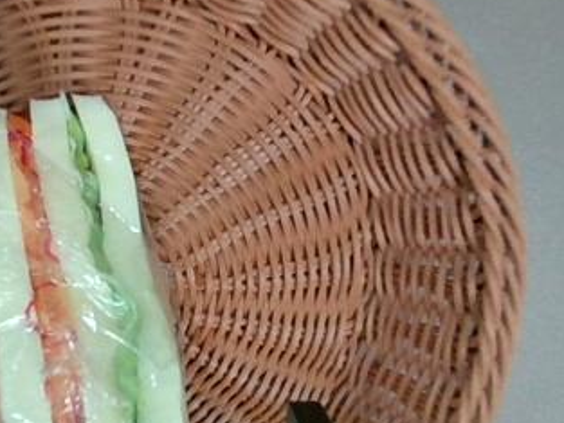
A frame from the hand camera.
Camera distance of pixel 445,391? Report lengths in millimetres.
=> Roughly 260 mm from the viewpoint.
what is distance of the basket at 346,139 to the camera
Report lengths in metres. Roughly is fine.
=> Approximately 0.27 m.
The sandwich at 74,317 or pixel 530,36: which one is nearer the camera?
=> It looks like the sandwich at 74,317 is nearer.
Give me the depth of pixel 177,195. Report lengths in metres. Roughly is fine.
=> About 0.25 m from the camera.
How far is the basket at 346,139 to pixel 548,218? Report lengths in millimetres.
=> I get 95 mm.
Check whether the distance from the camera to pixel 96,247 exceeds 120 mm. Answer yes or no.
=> yes
